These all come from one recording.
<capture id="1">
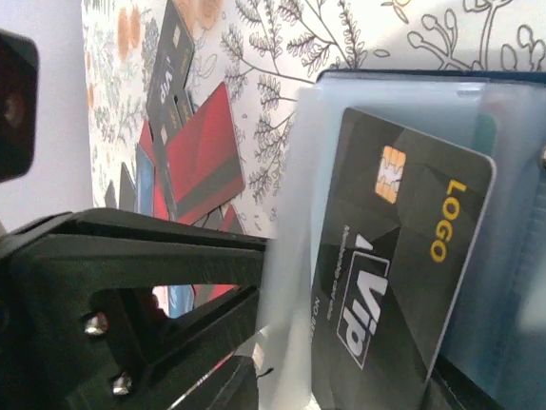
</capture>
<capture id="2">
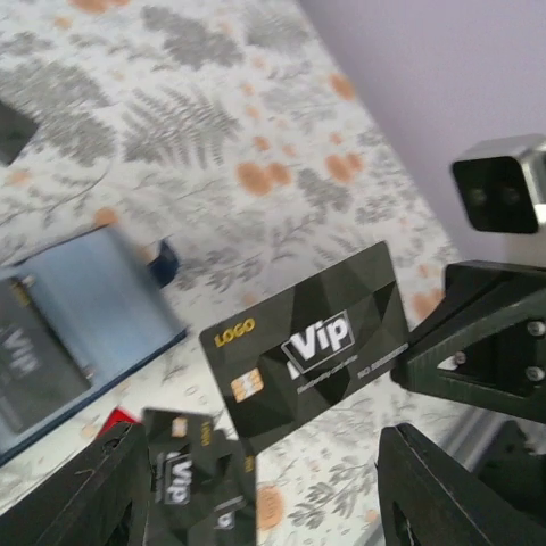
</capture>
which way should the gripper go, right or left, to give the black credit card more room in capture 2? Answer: right
